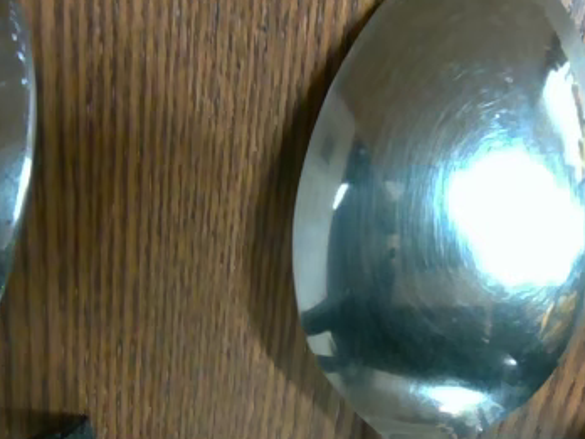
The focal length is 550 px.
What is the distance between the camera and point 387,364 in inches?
2.98

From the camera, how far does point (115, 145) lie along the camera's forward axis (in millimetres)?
84

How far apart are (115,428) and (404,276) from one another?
0.060 m

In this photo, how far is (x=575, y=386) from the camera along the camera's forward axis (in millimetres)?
86

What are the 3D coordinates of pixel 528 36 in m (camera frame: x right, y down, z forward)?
(0.030, -0.024, 0.068)

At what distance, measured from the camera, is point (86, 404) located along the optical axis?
0.319ft

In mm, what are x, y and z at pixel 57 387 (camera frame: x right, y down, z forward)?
(-40, 29, 97)

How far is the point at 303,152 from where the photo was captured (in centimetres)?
8.1

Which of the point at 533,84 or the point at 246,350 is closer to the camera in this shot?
the point at 533,84

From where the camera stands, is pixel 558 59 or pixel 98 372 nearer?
pixel 558 59

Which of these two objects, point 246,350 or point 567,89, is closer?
point 567,89

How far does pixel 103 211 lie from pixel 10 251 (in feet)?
0.049

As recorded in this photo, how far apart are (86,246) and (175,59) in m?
0.032

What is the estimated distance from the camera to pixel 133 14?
0.079 m

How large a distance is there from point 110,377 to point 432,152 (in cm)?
6.6

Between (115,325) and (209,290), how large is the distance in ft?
0.057

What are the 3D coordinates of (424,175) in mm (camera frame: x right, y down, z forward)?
(17, -6, 69)

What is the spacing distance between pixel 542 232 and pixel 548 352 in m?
0.018

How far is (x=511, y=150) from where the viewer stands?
0.225 feet

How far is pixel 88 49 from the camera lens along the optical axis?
8.1 centimetres

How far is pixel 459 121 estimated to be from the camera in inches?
2.68
